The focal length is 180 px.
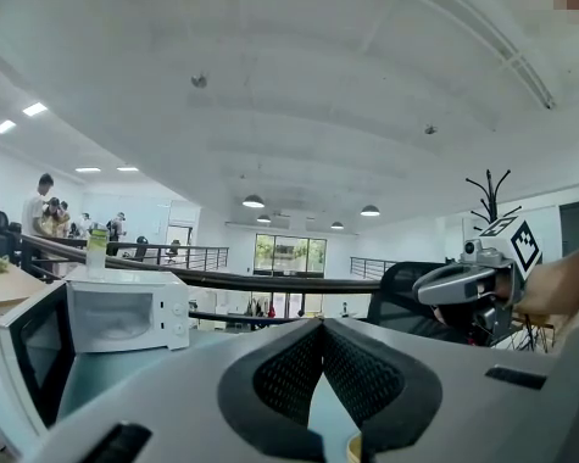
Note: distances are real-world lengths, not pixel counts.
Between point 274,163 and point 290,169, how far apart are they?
1.551 ft

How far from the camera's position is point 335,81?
219.8 cm

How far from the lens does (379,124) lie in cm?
285.3

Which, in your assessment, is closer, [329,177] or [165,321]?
[165,321]

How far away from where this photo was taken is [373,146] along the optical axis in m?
3.497

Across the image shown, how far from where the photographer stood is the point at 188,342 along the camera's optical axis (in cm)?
61.3

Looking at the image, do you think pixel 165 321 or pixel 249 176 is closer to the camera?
pixel 165 321

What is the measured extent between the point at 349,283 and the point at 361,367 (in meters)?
0.981

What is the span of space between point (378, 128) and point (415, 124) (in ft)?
2.275

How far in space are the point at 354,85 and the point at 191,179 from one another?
3.960m

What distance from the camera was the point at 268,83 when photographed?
95.31 inches

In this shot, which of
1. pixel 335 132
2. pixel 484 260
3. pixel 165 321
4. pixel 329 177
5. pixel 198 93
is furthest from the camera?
pixel 329 177

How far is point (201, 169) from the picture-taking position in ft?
14.512

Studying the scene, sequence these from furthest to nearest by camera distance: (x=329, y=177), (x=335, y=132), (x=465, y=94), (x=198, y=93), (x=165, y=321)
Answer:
1. (x=329, y=177)
2. (x=335, y=132)
3. (x=198, y=93)
4. (x=465, y=94)
5. (x=165, y=321)

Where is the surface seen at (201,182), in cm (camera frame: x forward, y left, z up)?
(469.8, 235.9, 129.7)

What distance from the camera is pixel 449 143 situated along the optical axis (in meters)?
2.687

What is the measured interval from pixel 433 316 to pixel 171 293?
35.02 inches

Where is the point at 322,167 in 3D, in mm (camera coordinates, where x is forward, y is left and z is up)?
(4570, -829, 1674)

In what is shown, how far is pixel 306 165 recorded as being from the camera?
457.4 centimetres

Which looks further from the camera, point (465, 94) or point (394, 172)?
point (394, 172)

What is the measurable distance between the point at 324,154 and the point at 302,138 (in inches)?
27.87

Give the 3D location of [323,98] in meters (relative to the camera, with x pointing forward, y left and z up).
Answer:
(2.561, -0.493, 2.179)

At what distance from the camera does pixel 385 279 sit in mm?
666
